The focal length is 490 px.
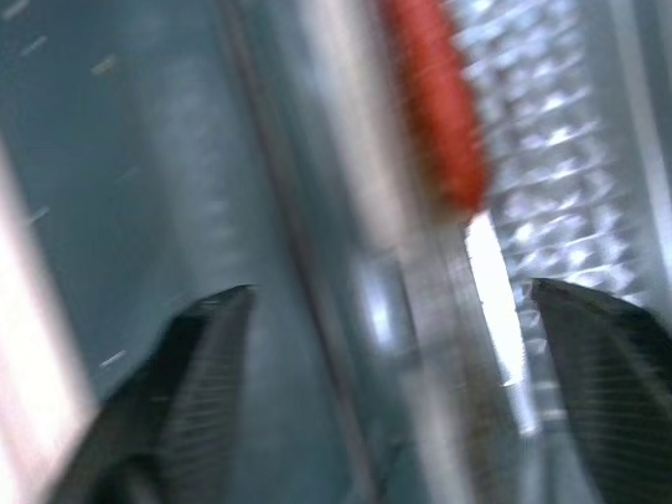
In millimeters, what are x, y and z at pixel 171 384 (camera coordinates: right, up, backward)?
(-21, -17, -63)

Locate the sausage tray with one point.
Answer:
(534,212)

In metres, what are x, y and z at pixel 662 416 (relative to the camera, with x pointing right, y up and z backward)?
(0.041, -0.021, -0.060)

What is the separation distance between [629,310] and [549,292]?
0.068ft

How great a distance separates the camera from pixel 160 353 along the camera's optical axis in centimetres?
7.0

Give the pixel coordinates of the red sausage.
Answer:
(433, 88)

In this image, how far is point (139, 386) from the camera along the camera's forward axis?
6.4cm

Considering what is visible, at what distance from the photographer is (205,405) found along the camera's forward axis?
68 mm

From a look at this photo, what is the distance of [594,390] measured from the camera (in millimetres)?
76

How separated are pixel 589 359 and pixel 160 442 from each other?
0.065 m

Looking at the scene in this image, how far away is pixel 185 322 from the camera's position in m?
0.075

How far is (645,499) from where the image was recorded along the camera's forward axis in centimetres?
6.3

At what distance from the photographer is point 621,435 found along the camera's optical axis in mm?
69

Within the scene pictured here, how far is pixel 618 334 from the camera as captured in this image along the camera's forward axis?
7.1 centimetres

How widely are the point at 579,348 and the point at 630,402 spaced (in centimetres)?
1.6
